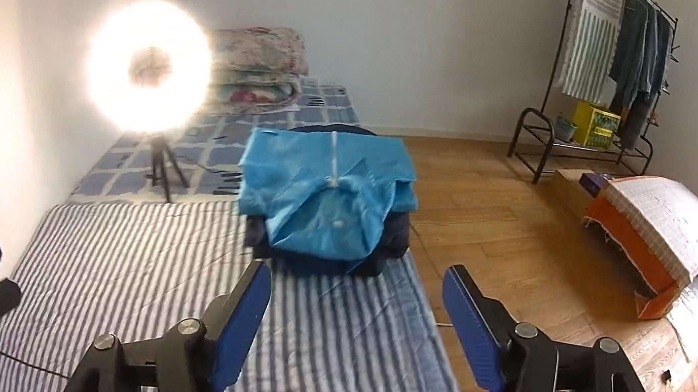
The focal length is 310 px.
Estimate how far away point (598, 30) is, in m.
1.45
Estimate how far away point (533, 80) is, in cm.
193.2
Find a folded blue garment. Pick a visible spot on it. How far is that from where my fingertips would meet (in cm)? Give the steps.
Where the fingertips would meet: at (358, 259), depth ≈ 12.9 cm
Folded blue garment: at (321, 180), depth ≈ 57.1 cm
Ahead = object depth − fingertip depth = 57.1 − 12.9 = 44.2 cm
Right of the fingertips ≈ -6.5 cm
Down from the fingertips ≈ -2.5 cm
Distance = √(ahead² + right² + down²) = √(44.2² + (-6.5)² + (-2.5)²) = 44.7 cm
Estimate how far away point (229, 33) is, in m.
1.30
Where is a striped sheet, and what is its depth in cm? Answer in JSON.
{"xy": [113, 261], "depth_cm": 58.7}
